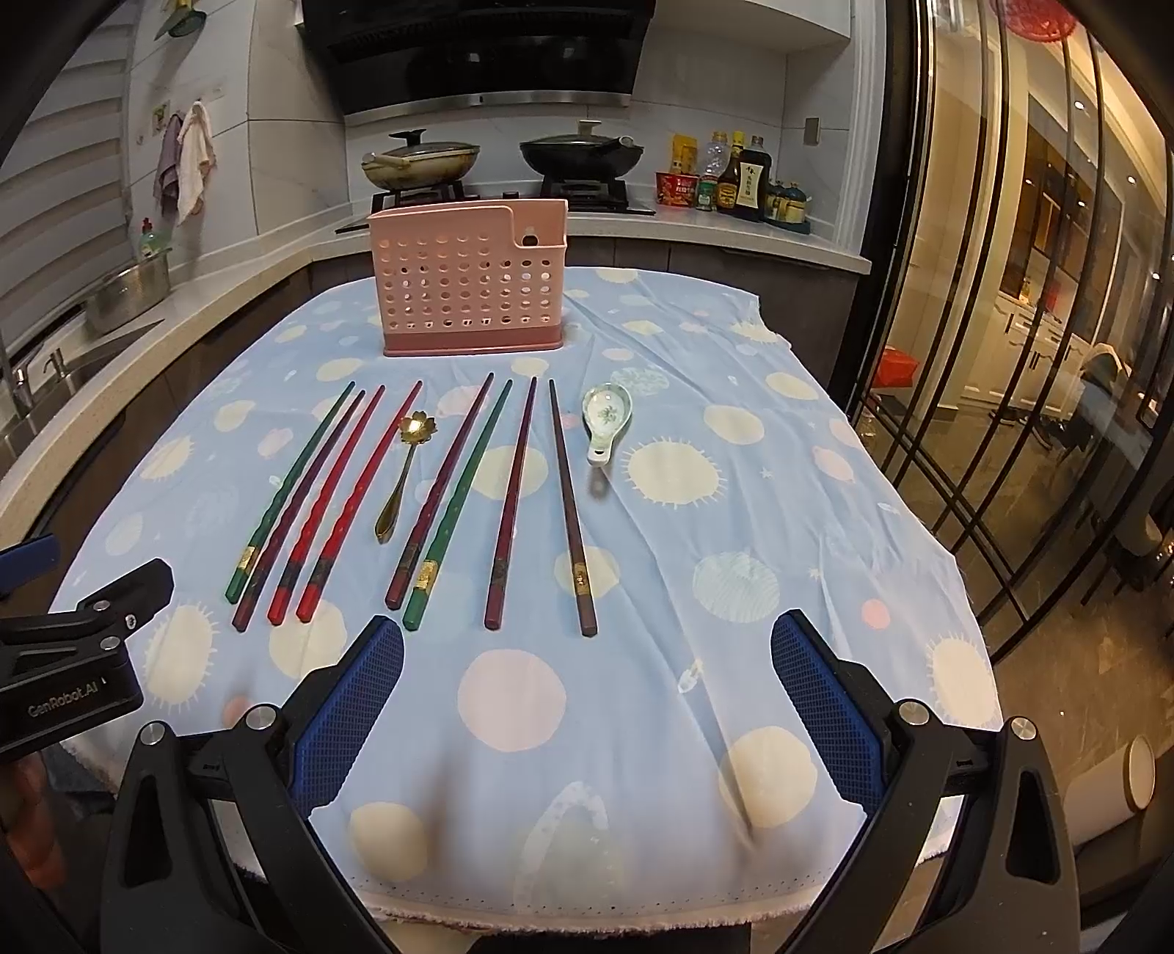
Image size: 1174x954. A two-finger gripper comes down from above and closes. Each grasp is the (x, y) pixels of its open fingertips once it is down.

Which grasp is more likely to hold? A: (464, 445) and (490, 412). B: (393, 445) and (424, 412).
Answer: B

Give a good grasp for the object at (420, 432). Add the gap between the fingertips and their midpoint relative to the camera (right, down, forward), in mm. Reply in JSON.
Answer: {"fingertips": [[388, 426], [443, 432]], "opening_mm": 47, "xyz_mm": [-129, -47, 317]}

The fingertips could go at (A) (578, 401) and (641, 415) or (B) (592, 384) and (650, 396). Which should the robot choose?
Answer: A

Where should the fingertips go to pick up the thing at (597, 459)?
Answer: [[572, 401], [646, 418]]

